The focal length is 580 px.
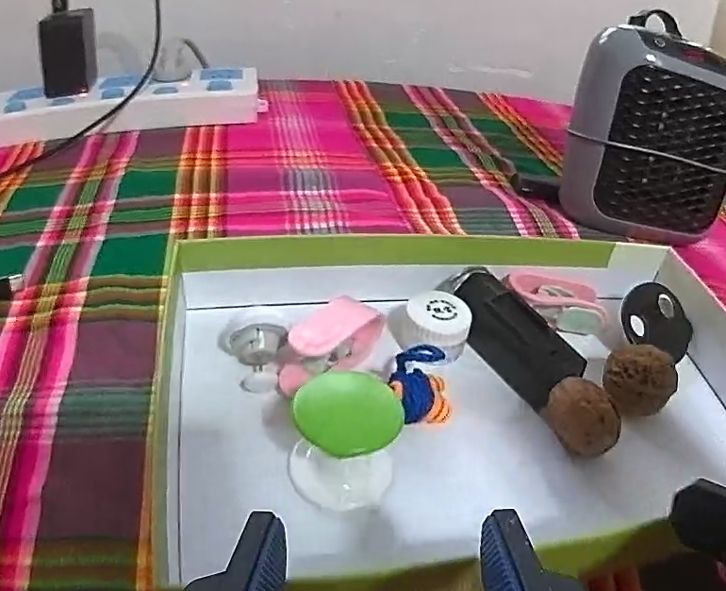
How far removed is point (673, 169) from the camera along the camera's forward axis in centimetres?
30.6

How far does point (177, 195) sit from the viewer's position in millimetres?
322

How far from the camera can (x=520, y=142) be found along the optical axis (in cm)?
45.8

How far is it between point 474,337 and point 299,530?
112mm

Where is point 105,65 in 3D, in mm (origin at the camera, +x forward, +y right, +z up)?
(530, -265, 246)

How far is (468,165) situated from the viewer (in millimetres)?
398

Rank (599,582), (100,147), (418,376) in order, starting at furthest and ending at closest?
(100,147), (418,376), (599,582)

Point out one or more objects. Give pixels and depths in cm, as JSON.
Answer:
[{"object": "white power strip", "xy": [111, 91], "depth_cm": 39.9}, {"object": "white jar", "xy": [440, 325], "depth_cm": 22.1}, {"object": "black oblong case", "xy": [517, 343], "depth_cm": 22.0}, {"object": "grey fan heater", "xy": [661, 135], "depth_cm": 29.6}]

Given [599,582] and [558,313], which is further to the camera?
[558,313]

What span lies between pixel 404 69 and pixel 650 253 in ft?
1.347

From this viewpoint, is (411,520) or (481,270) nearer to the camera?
(411,520)

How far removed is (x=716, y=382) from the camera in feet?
0.770

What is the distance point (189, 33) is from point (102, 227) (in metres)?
0.336

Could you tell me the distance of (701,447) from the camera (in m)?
0.208

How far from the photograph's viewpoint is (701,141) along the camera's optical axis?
0.295m

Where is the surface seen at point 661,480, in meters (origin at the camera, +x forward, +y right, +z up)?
(0.193, 0.115, -0.068)

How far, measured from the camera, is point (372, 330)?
0.220m

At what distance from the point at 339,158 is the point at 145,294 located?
18.1cm
